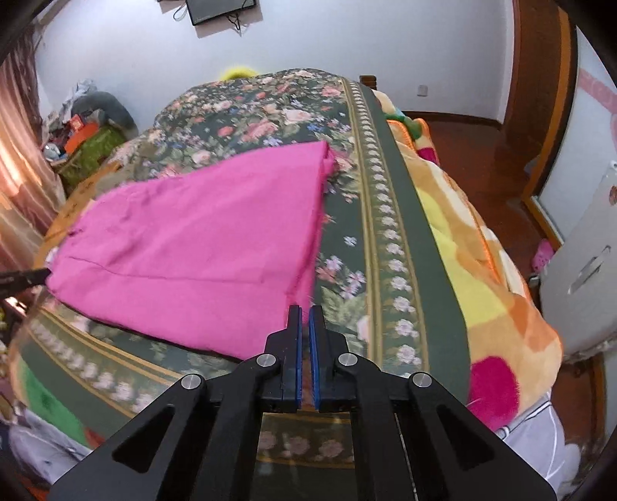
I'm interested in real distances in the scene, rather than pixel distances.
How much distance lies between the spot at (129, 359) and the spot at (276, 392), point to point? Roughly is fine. About 4 in.
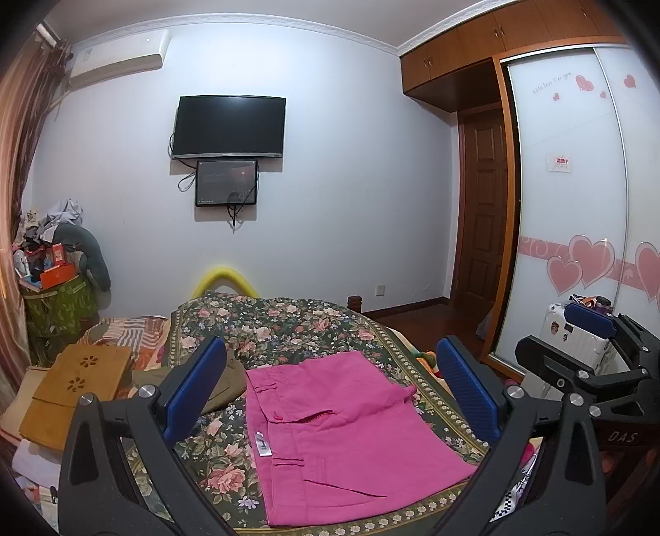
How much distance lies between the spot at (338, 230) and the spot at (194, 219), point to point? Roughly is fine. About 40 in.
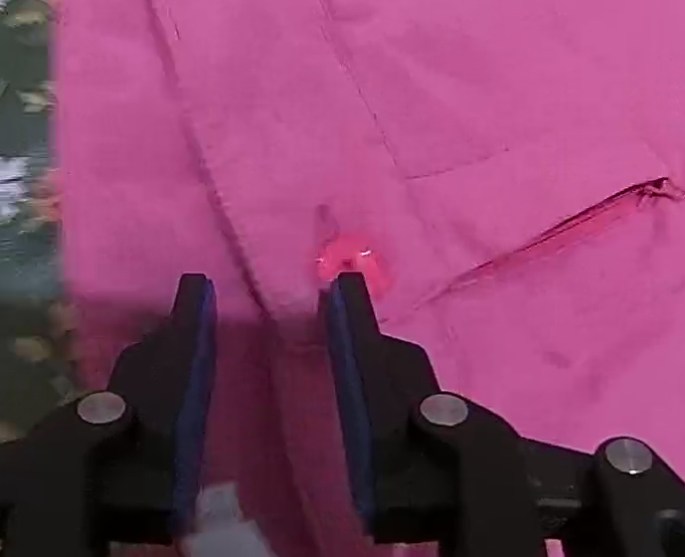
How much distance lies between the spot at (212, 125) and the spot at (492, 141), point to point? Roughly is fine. About 3 in.
